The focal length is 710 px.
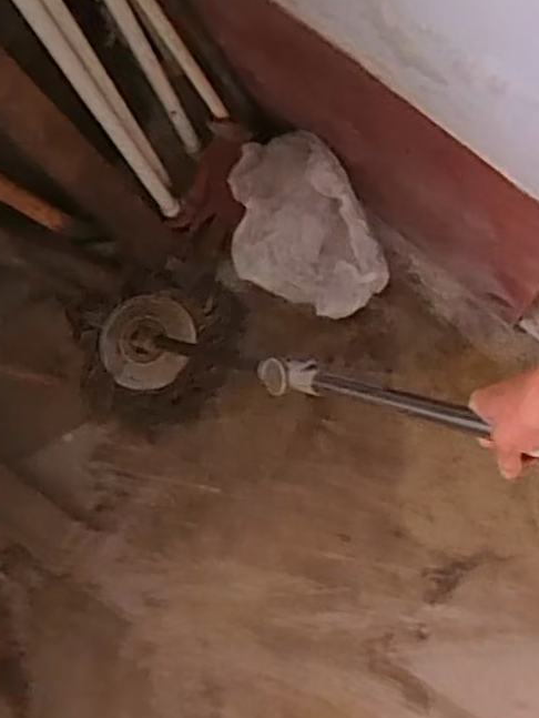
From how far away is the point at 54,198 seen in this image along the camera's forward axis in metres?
1.110

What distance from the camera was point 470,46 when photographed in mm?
567

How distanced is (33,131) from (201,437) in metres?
0.501

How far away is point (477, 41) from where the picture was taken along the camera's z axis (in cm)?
55.6

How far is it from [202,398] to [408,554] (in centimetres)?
40.6

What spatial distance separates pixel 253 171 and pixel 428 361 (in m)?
0.395

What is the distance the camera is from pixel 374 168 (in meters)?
0.980

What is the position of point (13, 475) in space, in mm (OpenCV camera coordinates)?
(-394, 188, 1183)

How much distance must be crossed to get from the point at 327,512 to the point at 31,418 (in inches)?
21.22

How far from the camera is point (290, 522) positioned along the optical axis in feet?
3.696

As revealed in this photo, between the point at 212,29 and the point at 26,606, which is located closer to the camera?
the point at 212,29

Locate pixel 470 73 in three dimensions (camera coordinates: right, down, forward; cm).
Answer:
(17.3, -24.1, 59.9)

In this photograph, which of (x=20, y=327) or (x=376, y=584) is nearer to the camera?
(x=376, y=584)

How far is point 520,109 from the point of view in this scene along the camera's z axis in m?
0.584

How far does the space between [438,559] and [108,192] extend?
29.70 inches

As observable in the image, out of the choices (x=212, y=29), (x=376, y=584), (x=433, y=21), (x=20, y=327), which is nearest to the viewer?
(x=433, y=21)

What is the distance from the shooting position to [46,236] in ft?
3.769

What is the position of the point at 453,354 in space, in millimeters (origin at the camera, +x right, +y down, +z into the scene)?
(296, -6, 1104)

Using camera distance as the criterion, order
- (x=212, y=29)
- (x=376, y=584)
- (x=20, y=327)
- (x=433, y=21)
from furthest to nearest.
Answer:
(x=20, y=327) > (x=376, y=584) > (x=212, y=29) > (x=433, y=21)

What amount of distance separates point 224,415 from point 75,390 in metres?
0.291

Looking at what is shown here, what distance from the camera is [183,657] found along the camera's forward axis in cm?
112.6

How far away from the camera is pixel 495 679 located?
101.8 cm

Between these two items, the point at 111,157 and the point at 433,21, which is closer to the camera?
the point at 433,21
